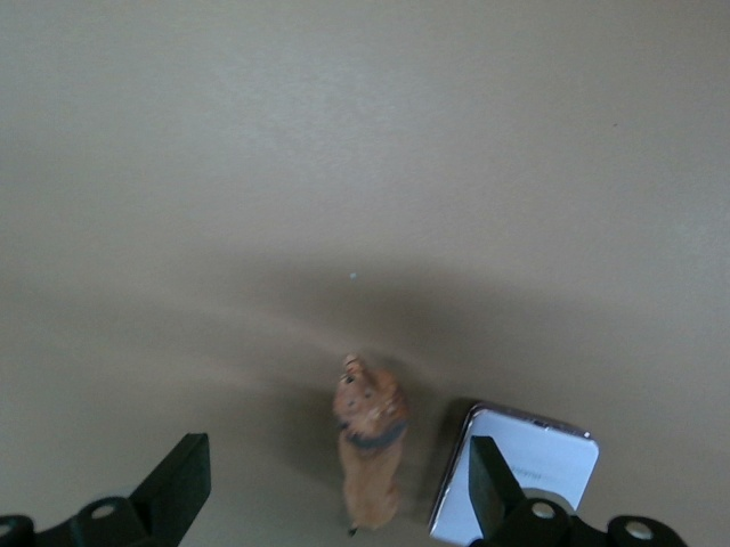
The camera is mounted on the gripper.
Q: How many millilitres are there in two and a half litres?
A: 2500 millilitres
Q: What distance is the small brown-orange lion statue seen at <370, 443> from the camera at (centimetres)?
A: 18.1
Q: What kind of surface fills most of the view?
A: It is a plain, smooth, greyish-beige surface with soft shadows on it.
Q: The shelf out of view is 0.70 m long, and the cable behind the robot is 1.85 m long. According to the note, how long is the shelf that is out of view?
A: 0.70 m
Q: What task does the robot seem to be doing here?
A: It seems to be reaching towards small objects, perhaps to pick one up, though the exact goal isn't clear.
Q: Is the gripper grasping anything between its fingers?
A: No, its fingers are wide apart and nothing appears to be grasped.
